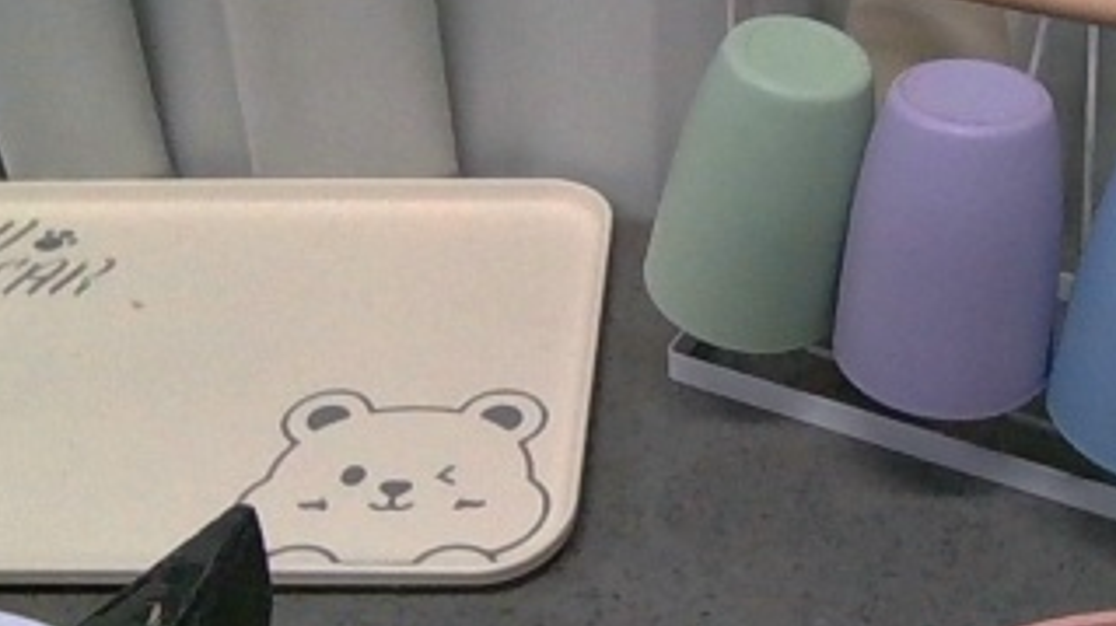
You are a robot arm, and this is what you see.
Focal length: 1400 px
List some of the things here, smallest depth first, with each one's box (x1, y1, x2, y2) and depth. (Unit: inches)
- purple cup: [833, 59, 1064, 420]; 17.5 in
- green cup: [644, 14, 875, 353]; 18.9 in

